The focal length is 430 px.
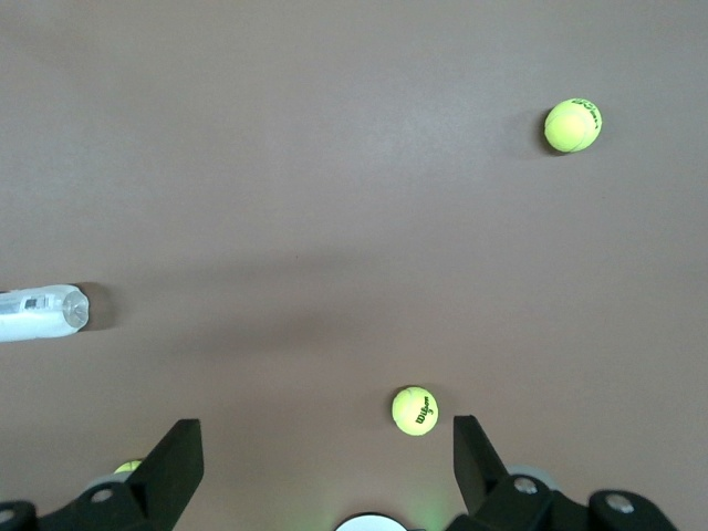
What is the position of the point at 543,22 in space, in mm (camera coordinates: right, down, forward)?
(248, -324, 562)

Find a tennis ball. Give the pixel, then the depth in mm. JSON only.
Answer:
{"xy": [415, 410], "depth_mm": 621}

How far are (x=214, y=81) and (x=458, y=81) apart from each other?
33.4cm

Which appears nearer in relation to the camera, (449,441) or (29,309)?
(29,309)

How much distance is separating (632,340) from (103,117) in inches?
33.14

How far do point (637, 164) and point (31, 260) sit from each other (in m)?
0.89

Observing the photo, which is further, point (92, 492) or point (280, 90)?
point (280, 90)

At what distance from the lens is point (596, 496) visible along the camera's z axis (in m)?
0.10

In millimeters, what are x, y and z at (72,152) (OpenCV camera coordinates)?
(-405, -164, 604)

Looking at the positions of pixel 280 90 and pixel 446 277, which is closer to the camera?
pixel 280 90

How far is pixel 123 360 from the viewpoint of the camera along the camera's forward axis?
0.67m

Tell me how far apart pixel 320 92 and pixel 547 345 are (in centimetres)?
50.1

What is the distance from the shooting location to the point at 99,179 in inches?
24.08

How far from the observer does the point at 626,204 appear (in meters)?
0.61

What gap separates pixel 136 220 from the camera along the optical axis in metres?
0.62

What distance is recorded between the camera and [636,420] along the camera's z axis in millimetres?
675

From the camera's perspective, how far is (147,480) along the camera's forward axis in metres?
0.11

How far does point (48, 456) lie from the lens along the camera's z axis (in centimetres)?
70.1
